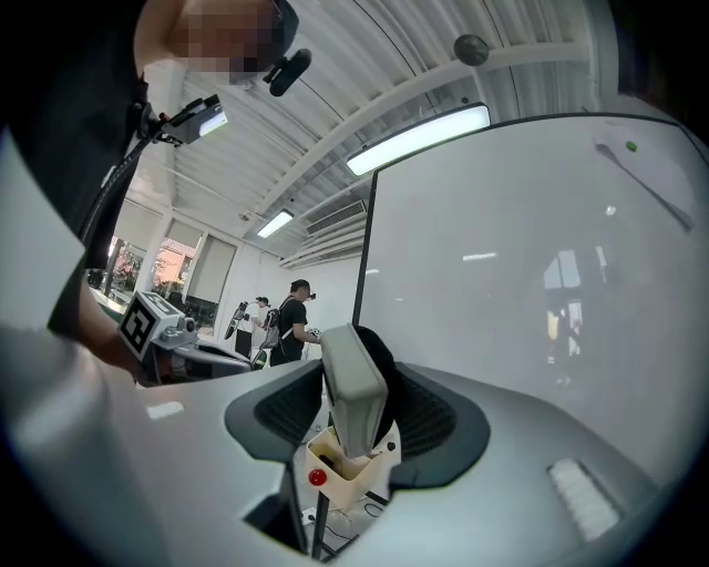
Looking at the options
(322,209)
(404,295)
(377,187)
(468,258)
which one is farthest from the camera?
(322,209)

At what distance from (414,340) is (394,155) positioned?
1.437 m

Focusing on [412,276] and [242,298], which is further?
[242,298]

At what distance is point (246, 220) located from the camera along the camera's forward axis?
238.7 centimetres

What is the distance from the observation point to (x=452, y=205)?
0.312 meters

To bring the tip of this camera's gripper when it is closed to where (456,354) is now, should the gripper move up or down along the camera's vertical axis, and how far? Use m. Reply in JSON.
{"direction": "down", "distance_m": 0.069}

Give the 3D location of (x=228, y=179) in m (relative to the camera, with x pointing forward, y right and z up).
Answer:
(1.930, -1.948, 1.524)

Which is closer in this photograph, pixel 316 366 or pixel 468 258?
pixel 316 366

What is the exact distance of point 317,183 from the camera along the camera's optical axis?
198.9cm

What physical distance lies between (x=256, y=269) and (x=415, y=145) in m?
4.307

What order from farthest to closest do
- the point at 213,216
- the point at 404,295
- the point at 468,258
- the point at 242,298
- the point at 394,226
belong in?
the point at 242,298, the point at 213,216, the point at 394,226, the point at 404,295, the point at 468,258

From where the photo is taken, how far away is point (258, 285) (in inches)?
155.92

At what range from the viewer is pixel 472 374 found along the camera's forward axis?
211 mm

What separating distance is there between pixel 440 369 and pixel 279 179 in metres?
2.626

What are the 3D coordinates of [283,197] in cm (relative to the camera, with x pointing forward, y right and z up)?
(230.6, -115.0, 128.2)

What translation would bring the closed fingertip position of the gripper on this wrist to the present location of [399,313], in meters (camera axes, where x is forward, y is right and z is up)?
(0.219, 0.091, -0.015)

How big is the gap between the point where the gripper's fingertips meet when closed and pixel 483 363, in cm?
23.7

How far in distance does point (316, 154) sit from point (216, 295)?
3842 mm

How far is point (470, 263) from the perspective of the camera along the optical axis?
0.864 feet

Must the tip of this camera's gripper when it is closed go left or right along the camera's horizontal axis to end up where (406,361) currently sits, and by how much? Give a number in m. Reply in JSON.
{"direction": "right", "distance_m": 0.097}

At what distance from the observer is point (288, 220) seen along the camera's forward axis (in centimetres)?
240.8

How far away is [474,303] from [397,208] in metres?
0.296

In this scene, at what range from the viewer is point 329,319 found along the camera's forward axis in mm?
3012

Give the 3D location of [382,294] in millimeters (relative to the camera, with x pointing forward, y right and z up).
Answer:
(364, 56, -30)

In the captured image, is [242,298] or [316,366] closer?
[316,366]

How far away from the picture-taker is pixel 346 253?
126.19 inches

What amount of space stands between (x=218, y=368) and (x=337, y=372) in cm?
19.1
